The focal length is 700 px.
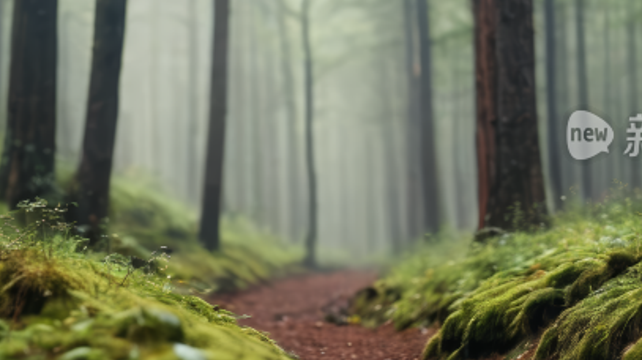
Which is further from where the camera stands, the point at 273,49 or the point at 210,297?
the point at 273,49

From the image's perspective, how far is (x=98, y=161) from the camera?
10514 millimetres

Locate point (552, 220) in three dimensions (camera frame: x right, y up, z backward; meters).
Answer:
(3.33, -0.56, -10.33)

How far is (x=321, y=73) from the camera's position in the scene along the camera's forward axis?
2938 centimetres

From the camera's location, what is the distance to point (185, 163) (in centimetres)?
3964

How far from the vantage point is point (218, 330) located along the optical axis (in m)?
4.19

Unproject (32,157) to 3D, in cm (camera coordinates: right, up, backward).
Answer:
(-436, 35, -1033)

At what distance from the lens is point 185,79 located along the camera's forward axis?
3994 centimetres

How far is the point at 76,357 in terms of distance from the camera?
125 inches

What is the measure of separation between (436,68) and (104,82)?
811 inches

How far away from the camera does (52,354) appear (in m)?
3.29

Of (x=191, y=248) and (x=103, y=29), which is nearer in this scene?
(x=103, y=29)

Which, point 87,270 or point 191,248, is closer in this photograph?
point 87,270

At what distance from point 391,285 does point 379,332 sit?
235 cm

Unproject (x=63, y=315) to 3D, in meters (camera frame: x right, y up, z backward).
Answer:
(-1.40, -0.73, -3.78)

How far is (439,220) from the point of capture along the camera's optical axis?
71.5 ft

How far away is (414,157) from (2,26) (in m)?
16.3

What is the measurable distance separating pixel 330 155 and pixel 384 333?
4744 centimetres

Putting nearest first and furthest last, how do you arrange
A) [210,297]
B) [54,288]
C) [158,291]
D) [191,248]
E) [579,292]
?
1. [54,288]
2. [158,291]
3. [579,292]
4. [210,297]
5. [191,248]

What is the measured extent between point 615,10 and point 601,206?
66.4 feet

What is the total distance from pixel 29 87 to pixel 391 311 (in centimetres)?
644

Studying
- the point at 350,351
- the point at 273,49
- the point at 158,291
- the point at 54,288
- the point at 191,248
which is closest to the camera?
the point at 54,288

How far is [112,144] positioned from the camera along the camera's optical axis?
35.5 feet
